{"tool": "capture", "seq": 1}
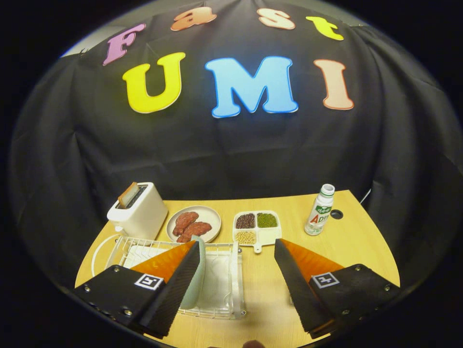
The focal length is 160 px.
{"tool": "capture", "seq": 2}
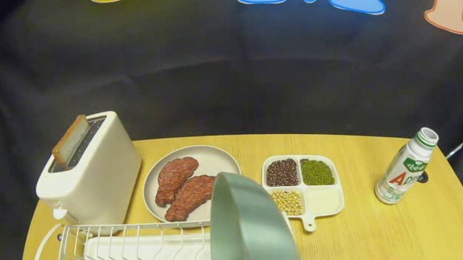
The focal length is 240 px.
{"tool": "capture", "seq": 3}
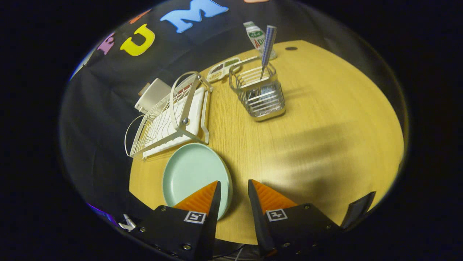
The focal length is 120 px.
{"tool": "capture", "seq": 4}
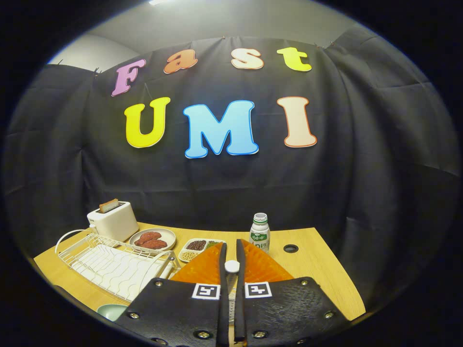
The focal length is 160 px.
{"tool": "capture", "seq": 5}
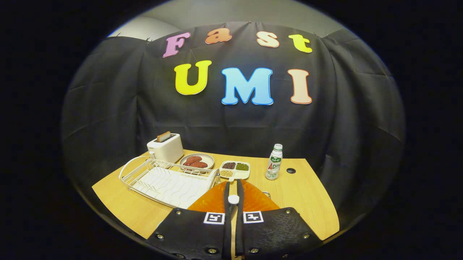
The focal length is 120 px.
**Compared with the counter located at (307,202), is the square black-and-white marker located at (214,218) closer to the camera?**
yep

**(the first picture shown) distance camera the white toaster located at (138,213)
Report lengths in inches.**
16.7

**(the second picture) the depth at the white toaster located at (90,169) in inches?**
13.9

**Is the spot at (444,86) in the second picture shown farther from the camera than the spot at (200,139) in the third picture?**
yep

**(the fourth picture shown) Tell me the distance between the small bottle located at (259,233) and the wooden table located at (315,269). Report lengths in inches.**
9.5

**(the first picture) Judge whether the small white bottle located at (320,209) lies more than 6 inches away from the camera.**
yep

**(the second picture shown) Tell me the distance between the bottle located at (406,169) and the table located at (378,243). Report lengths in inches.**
6.6

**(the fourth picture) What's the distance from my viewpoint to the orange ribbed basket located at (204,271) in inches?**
3.2

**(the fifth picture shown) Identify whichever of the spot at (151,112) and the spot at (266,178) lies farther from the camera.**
spot at (151,112)

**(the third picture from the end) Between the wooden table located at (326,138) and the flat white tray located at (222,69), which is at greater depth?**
flat white tray

